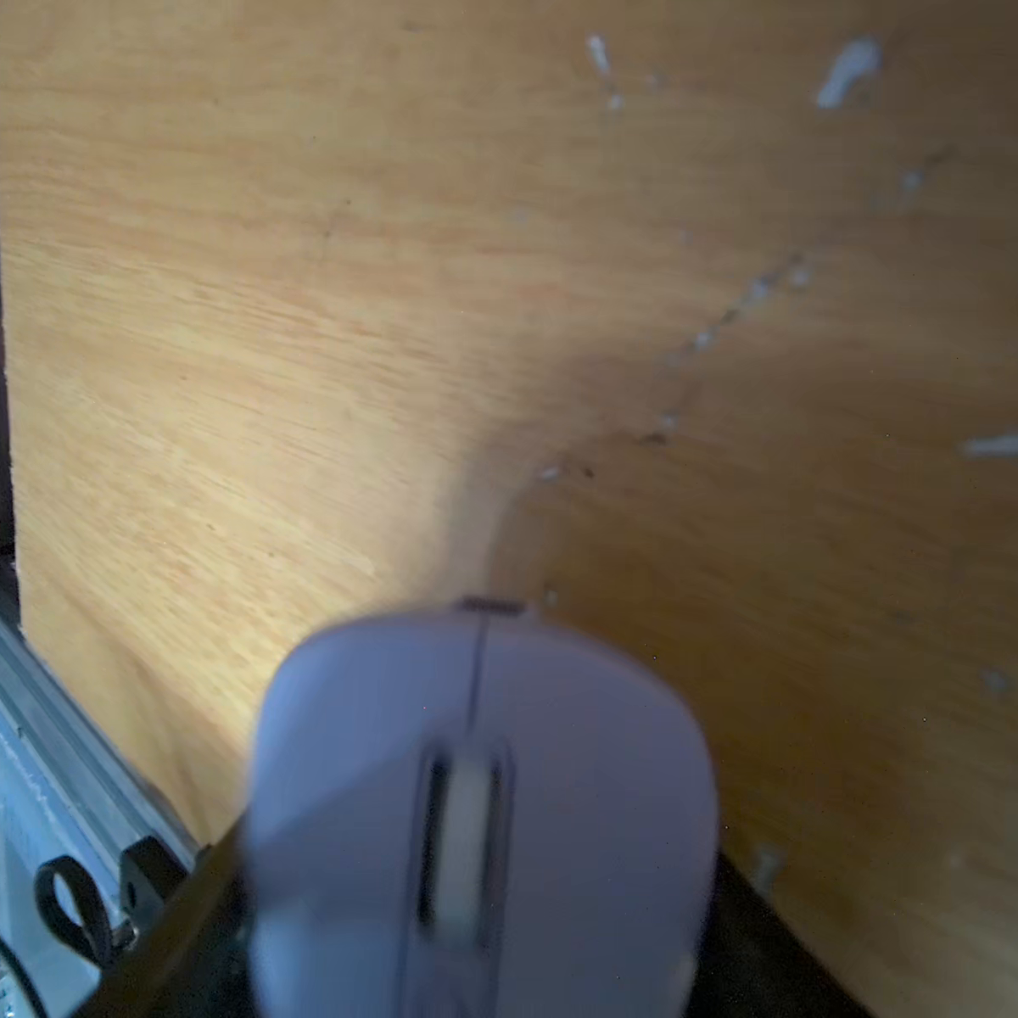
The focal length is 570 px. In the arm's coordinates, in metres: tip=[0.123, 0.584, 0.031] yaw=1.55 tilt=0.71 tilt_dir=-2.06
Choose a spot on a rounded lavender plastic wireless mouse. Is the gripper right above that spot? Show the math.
Rounded lavender plastic wireless mouse: at (404, 920)
Spot straight below the gripper: (448, 829)
Gap right in the picture ≈ 0.011 m, ignoring height (the point only appears left of the landing spot because of the viewpoint)
Gap up in the picture ≈ 0.008 m, ignoring height (the point only appears below the landing spot because of the viewpoint)
Picture right, in the arm's axes = (cos(yaw), sin(yaw)) = (cos(1.55), sin(1.55)) = (0.021, 1.000)
Picture up, in the arm's axes = (-sin(yaw), cos(yaw)) = (-1.000, 0.021)
Move = gap right × picture right + gap up × picture up = 0.011 × (0.021, 1.000) + 0.008 × (-1.000, 0.021) = (-0.008, 0.011) m
Goal = tip + move = (0.123, 0.584) + (-0.008, 0.011) = (0.115, 0.595) m
Length of the move = √((-0.008)² + 0.011²) = 0.014 m
Lined up (within 0.02 m)? 0.014 < 0.02, so yes
